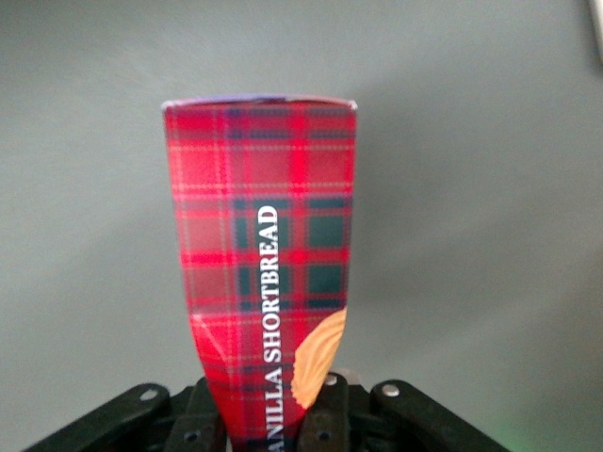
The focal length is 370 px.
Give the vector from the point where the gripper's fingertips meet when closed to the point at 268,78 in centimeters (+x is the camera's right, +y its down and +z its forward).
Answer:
(-2.1, -19.2, 17.1)

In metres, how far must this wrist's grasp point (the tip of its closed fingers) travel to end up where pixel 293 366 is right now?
0.070

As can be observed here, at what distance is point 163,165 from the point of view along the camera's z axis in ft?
1.155

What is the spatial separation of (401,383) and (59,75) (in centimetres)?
36.9

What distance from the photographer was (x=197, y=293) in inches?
3.53

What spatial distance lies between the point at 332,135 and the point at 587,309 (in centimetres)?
53.5

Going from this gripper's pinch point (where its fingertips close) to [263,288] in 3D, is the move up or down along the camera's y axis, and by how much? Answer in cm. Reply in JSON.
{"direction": "up", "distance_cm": 3.8}

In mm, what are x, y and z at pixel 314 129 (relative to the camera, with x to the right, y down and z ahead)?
(2, -22, 78)

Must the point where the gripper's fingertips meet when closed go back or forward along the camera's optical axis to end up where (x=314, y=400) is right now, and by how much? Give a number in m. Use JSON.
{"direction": "back", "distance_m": 0.059}

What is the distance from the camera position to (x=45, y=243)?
36.7 cm

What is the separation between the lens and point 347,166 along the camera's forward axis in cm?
8.2

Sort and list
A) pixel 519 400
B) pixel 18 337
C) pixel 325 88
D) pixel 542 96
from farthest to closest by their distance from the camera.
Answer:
1. pixel 519 400
2. pixel 18 337
3. pixel 542 96
4. pixel 325 88

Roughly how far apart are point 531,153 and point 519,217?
7.1 cm

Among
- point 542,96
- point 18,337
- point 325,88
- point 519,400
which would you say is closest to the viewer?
point 325,88

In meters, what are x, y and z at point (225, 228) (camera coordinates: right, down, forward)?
(-0.018, -0.001, 0.085)

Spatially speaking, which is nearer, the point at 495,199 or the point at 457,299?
the point at 495,199

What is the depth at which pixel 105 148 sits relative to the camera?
0.341 meters

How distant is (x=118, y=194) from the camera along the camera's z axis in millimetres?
357

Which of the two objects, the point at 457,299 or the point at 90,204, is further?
the point at 457,299

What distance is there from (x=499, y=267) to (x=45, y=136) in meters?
0.495

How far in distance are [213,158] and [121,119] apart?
1.009 ft

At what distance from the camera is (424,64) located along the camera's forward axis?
343 mm

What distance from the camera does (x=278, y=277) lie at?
0.090 metres

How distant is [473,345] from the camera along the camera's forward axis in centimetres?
46.3

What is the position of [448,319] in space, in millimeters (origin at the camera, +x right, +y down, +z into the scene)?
(176, 109, 446)

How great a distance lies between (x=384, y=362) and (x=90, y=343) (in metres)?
0.348
